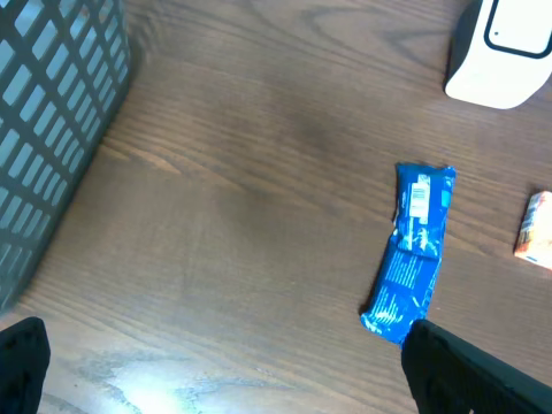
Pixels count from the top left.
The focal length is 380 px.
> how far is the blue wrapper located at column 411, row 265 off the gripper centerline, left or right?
right: 18.8 centimeters
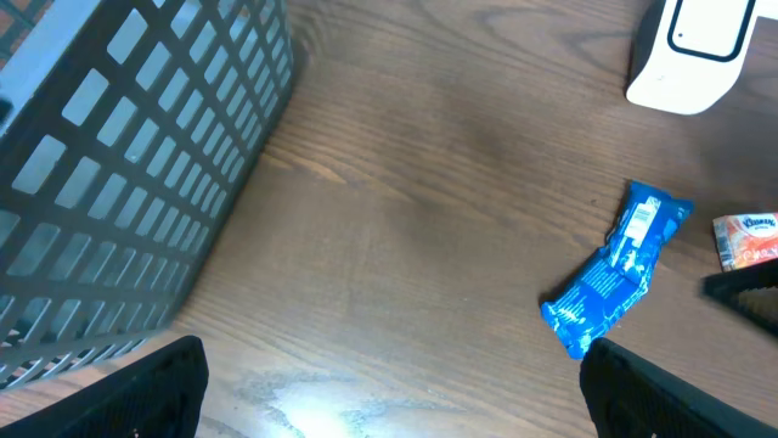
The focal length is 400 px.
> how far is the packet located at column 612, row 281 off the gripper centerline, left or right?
right: 20.7 centimeters
